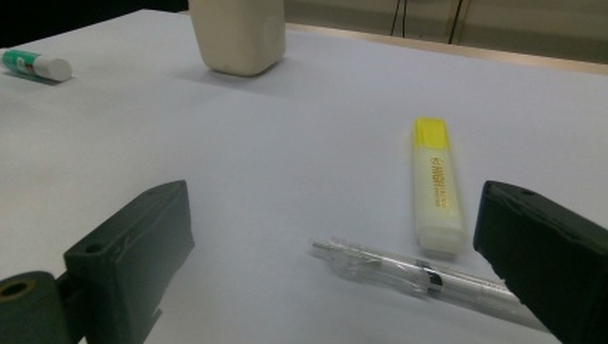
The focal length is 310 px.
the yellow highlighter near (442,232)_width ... 0.9 in
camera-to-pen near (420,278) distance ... 5.8 in
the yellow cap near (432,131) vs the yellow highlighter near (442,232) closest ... the yellow highlighter
